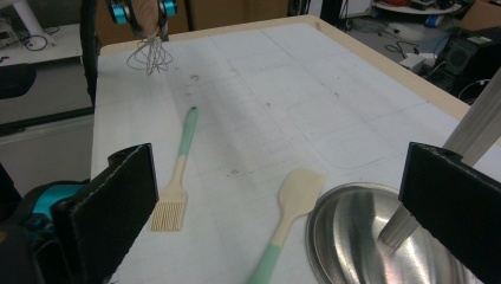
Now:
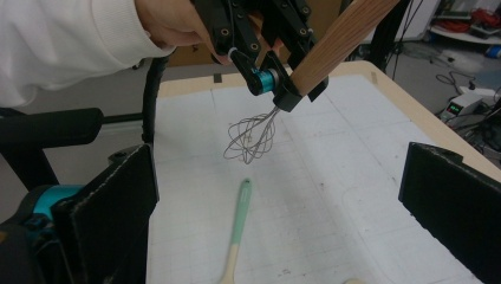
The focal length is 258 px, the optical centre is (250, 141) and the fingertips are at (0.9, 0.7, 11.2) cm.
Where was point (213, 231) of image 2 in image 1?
[160, 150]
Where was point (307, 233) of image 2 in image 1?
[255, 141]
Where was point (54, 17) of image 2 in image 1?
out of view
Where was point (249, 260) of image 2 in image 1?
[198, 168]
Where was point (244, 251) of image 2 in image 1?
[191, 161]
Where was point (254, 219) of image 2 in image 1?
[202, 136]
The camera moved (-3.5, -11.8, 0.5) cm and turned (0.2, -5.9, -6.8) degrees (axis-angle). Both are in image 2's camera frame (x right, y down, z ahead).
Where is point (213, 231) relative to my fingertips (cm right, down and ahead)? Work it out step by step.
In image 1: (160, 150)
Lens distortion: small
With the camera's turn undone = (160, 150) rotated by (-0.2, 5.9, 6.8) degrees = (188, 142)
Disparity in y = 142 - 231 = -89 px
Pixels from centre = 142 - 141 = 1 px
Depth = (focal length · move down - pixels from centre · move ahead) / disparity = (258 · (-11.8) - 1 · 0.5) / (-89) = (-3044.4 - 0.5) / (-89) = -3044.9 / (-89) = 34.2 cm
Right of the camera = (x - centre x) · depth / focal length = (213 - 250) · 34.2 / 258 = -4.9 cm
Down from the camera = (y - centre y) · depth / focal length = (231 - 141) · 34.2 / 258 = 11.9 cm
Offset = (right, down, depth) - fingertips = (-4.9, 11.9, 34.2) - (0.9, 0.7, 11.2) = (-5.8, 11.2, 23.0) cm
Between the fingers? no
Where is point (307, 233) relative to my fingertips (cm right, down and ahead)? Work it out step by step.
In image 1: (255, 141)
Lens distortion: small
With the camera's turn undone = (255, 141) rotated by (-0.2, 5.9, 6.8) degrees = (282, 144)
Disparity in y = 144 - 233 = -89 px
Pixels from centre = 144 - 141 = 3 px
Depth = (focal length · move down - pixels from centre · move ahead) / disparity = (258 · (-11.8) - 3 · 0.5) / (-89) = (-3044.4 - 1.5) / (-89) = -3045.9 / (-89) = 34.2 cm
Right of the camera = (x - centre x) · depth / focal length = (307 - 250) · 34.2 / 258 = 7.6 cm
Down from the camera = (y - centre y) · depth / focal length = (233 - 141) · 34.2 / 258 = 12.2 cm
Offset = (right, down, depth) - fingertips = (7.6, 12.2, 34.2) - (0.9, 0.7, 11.2) = (6.7, 11.5, 23.0) cm
Between the fingers? no
